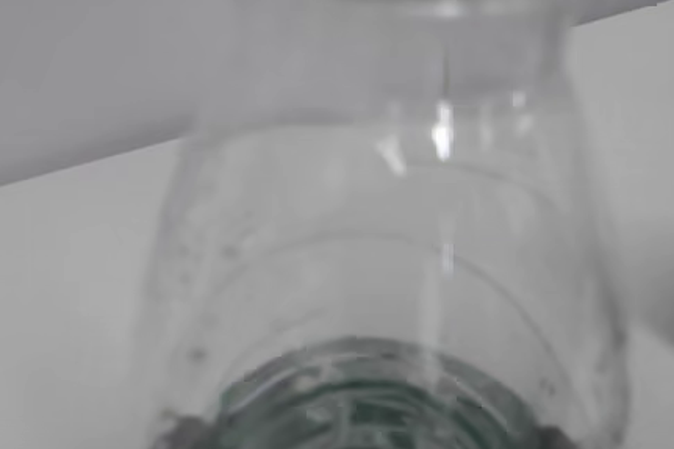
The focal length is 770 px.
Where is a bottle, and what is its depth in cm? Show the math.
Location: (347, 269)
Endpoints: (147, 281), (613, 281)
Size in the image = 613 - 147 = 466 px
Actual size: about 17.3 cm
Distance from the camera = focal length * actual size / size in the image = 770 * 17.3 / 466 = 28.6 cm
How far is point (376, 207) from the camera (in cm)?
32.9
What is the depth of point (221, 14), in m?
0.397
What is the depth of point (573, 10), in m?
0.568
